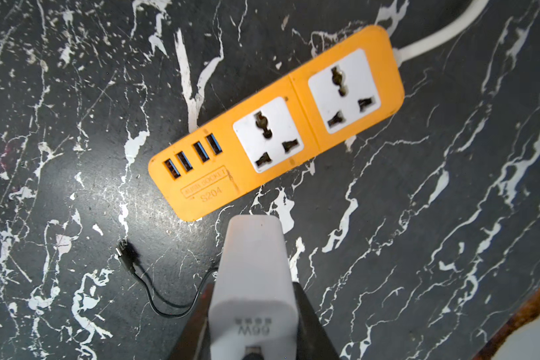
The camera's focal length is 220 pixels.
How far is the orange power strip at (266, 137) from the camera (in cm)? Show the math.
Real span ≈ 16.0 cm
Endpoints: (165, 197), (395, 61)
Span in pixels = √((395 − 165)² + (197 − 61)²) = 267 px
Depth = focal length × real span / span in pixels = 220 × 16.0 / 267 = 13.2 cm
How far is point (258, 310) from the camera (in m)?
0.069
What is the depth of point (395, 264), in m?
0.205
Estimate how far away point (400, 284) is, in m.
0.212
